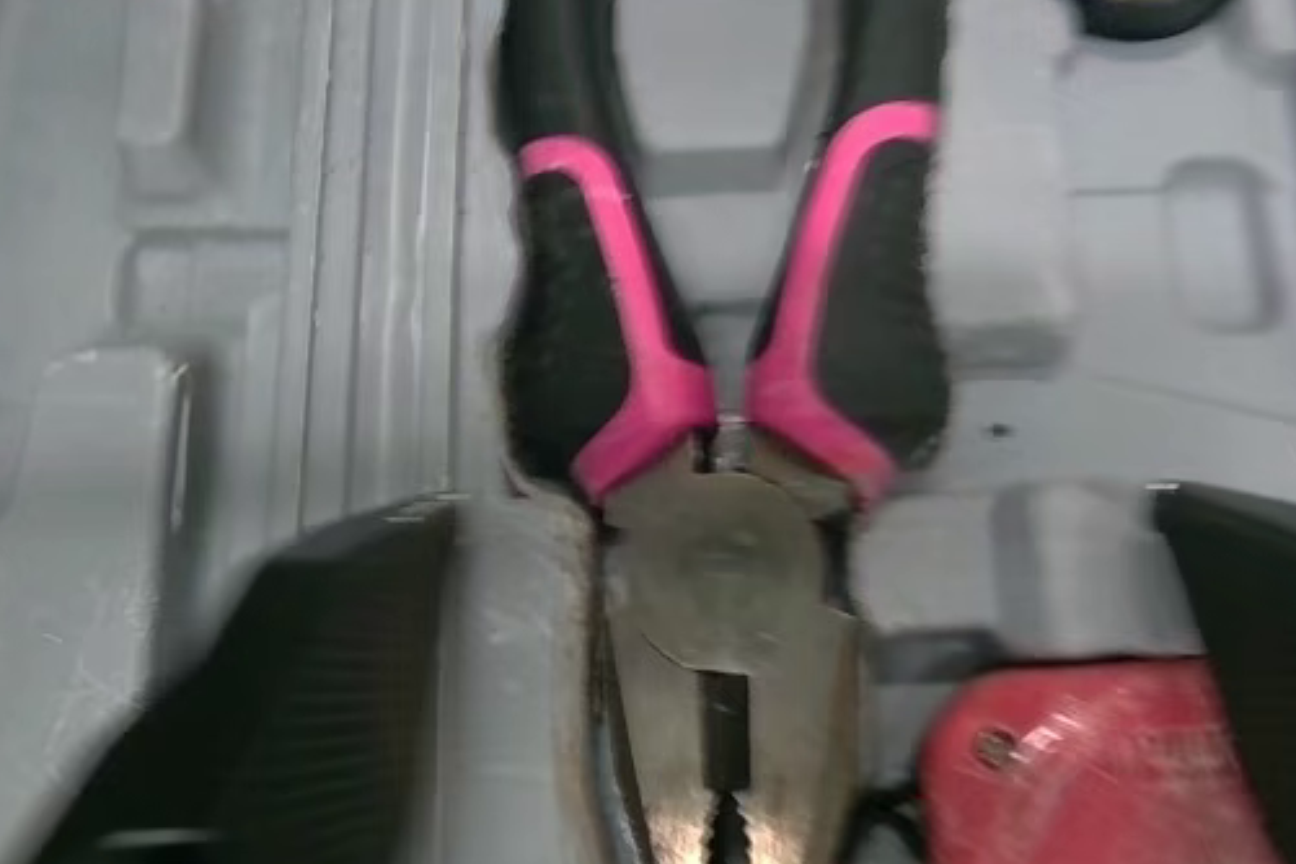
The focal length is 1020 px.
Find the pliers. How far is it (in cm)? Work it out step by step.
Location: (730, 622)
Edge pixels: (508, 413), (948, 409)
Size in pixels = sqrt((948 - 508)**2 + (413 - 409)**2) = 440 px
Actual size ~ 4.9 cm
Depth = focal length * actual size / size in pixels = 1020 * 4.9 / 440 = 11.4 cm
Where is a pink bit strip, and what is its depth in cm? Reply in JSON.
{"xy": [666, 407], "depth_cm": 11.1}
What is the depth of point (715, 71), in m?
0.137
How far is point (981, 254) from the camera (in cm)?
12.5
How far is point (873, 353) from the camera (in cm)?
11.3
